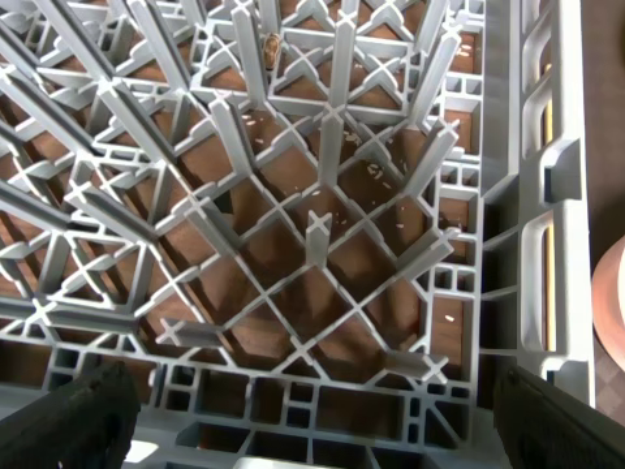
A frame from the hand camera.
<question>which is nearer, pixel <168, 270> or pixel <181, 425></question>
<answer>pixel <181, 425></answer>
<question>Give an estimate of the distance between pixel <81, 216> and pixel <181, 425>.</question>
<answer>0.143 m</answer>
<question>Camera distance of pixel <535, 35>?</question>
<answer>0.233 m</answer>
